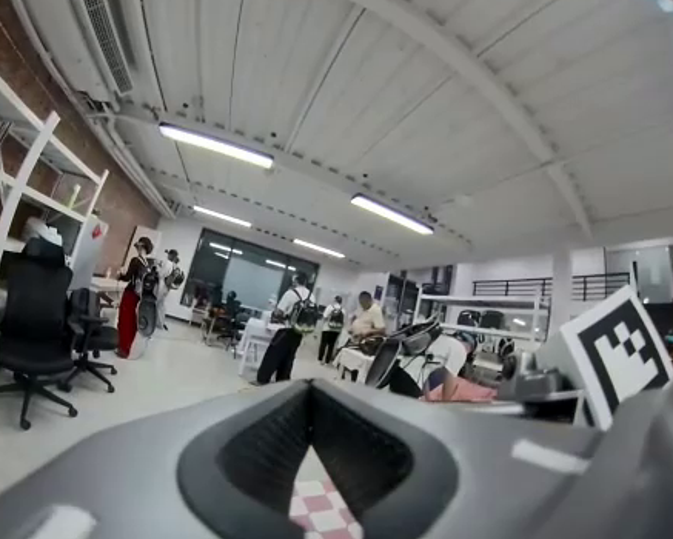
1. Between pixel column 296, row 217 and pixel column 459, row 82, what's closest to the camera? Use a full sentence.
Comparing how far pixel column 296, row 217 and pixel column 459, row 82 are from the camera, the nearer is pixel column 459, row 82.
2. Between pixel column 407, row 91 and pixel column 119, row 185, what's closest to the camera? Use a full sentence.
Comparing how far pixel column 407, row 91 and pixel column 119, row 185 are from the camera, the nearer is pixel column 407, row 91.
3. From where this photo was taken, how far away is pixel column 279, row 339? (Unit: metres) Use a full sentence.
The scene depth at pixel column 279, row 339 is 2.71 meters.
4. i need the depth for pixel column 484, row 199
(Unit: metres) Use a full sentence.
In this image, the depth of pixel column 484, row 199 is roughly 2.52 meters.
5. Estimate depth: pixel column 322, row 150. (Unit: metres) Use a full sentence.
Pixel column 322, row 150 is at a depth of 2.37 meters.
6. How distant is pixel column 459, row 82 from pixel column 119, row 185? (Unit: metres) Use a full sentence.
The distance from pixel column 119, row 185 to pixel column 459, row 82 is 4.50 meters.
